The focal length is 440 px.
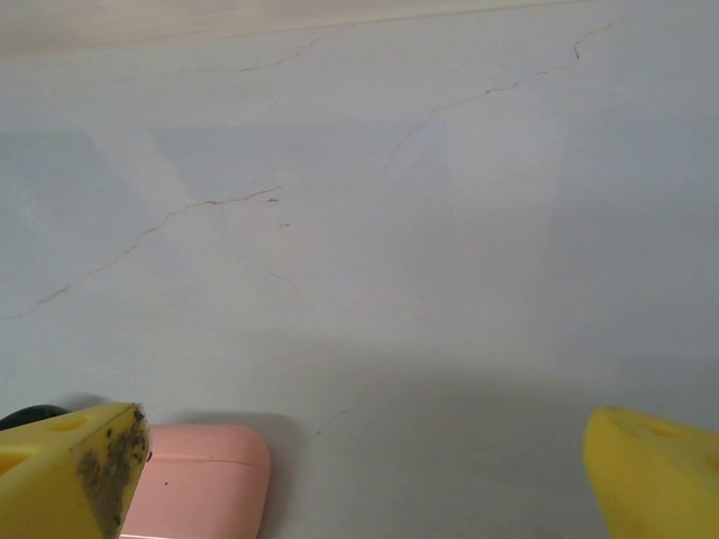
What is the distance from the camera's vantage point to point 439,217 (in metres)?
0.223

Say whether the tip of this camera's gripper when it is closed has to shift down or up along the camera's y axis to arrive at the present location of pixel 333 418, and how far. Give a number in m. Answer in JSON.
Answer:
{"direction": "down", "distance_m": 0.024}

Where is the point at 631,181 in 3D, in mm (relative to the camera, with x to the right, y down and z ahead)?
(133, -42, 211)

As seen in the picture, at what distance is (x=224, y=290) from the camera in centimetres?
22.2

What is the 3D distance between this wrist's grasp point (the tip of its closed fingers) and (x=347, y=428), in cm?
7.6

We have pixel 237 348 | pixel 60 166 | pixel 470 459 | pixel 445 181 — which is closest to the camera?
pixel 470 459

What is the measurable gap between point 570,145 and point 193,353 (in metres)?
0.220

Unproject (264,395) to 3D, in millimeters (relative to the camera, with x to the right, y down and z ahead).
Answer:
(-38, 53, 180)

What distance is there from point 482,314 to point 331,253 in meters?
0.081

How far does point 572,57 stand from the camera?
0.288 m

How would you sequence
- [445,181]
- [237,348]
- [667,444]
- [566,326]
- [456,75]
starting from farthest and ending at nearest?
[456,75], [445,181], [237,348], [566,326], [667,444]

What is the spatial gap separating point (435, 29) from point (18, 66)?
1.636ft

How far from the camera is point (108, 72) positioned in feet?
1.459

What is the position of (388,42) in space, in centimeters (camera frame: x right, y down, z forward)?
(2.6, -18.3, 35.5)

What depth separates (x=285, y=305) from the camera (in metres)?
0.207

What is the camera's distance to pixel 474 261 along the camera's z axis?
20.1 cm

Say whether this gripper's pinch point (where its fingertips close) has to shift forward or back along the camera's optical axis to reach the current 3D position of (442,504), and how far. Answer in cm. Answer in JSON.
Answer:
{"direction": "forward", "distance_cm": 4.9}

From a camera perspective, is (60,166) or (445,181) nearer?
(445,181)

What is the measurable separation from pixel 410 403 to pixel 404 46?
0.947 ft

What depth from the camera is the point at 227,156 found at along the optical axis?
299 mm

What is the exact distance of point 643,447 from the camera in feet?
0.246

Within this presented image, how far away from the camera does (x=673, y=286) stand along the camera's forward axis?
0.173m

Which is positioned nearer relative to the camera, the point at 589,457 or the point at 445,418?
the point at 589,457

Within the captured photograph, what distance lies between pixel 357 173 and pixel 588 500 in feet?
0.624

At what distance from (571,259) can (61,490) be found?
7.46 inches

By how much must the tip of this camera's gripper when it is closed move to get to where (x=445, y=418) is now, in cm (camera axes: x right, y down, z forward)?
(3.1, 2.1, 6.6)

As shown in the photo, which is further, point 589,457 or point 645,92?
point 645,92
